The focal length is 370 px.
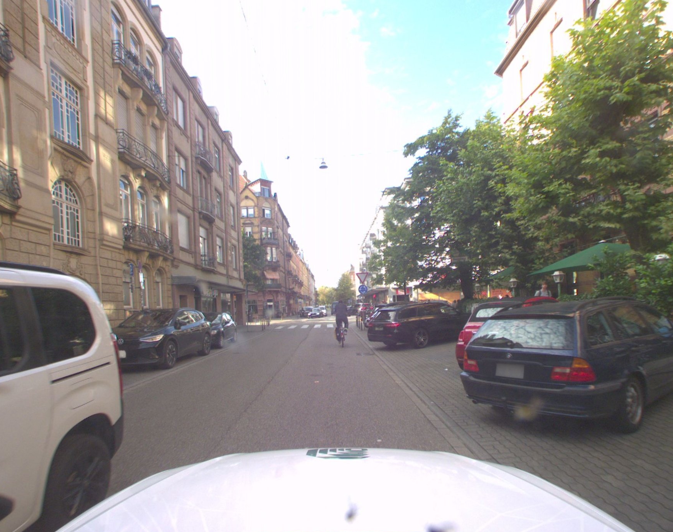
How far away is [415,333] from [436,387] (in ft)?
19.3

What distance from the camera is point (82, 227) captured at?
1309 cm

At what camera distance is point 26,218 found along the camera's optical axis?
10.2 m

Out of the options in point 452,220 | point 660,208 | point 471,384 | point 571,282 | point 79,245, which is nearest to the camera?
point 471,384

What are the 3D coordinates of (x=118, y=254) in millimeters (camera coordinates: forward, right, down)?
(14772, -8625, -408)

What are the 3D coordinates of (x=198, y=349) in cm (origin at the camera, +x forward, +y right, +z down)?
(1161, -443, 263)

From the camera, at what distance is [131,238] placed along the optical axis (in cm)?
1521

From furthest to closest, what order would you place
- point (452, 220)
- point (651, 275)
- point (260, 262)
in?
1. point (260, 262)
2. point (452, 220)
3. point (651, 275)

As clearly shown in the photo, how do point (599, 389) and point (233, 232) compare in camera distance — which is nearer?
point (599, 389)

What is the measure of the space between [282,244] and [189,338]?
5943 centimetres

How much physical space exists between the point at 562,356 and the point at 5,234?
1237 cm

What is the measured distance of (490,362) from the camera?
439cm

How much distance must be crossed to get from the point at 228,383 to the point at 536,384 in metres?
5.77

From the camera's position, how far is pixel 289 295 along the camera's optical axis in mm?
71525

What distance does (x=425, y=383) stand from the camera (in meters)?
6.89

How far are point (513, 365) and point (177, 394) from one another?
5557 millimetres

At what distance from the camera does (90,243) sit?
521 inches

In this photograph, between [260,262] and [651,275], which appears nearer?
[651,275]

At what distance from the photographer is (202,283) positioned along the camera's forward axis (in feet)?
68.4

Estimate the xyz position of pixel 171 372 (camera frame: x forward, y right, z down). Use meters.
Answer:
(9.13, -4.17, 2.65)

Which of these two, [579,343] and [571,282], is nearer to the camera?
[579,343]

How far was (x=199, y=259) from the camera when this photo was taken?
23589mm

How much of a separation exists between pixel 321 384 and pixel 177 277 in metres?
14.9
